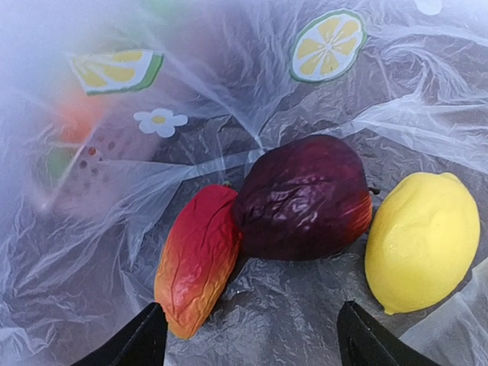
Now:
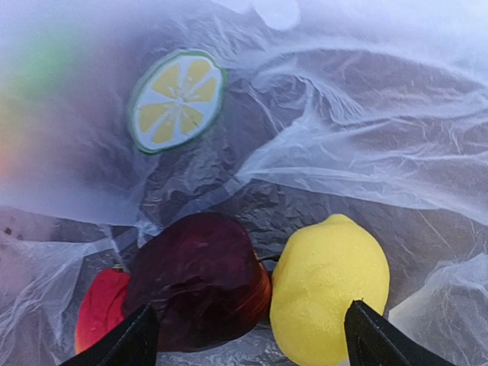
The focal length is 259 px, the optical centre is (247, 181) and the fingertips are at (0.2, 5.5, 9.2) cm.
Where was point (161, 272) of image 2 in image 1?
[284, 169]
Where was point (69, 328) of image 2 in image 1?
[147, 249]
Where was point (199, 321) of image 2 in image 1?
[309, 218]
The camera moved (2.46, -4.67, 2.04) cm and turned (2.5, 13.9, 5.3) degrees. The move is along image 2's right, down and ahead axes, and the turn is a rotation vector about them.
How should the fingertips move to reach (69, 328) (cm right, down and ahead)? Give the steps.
Same point in image 1: (147, 249)
Lens distortion: too large to triangulate
Depth ≈ 15.9 cm
Right of the camera ≈ -15.2 cm
Down from the camera ≈ 12.5 cm
From the fingertips = (right, down, depth) - fingertips = (-15.2, 12.5, 15.9) - (0.2, 5.5, 9.2) = (-15.4, 7.0, 6.7) cm
Would the fingertips close on that exact spot? no
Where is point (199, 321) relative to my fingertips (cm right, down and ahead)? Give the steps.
Same point in image 1: (309, 218)
Lens distortion: too large to triangulate
Depth ≈ 10.6 cm
Right of the camera ≈ -2.2 cm
Down from the camera ≈ 6.4 cm
From the fingertips = (right, down, depth) - fingertips = (-2.2, 6.4, 10.6) - (0.2, 5.5, 9.2) = (-2.4, 0.9, 1.4) cm
Would the fingertips close on that exact spot? maybe
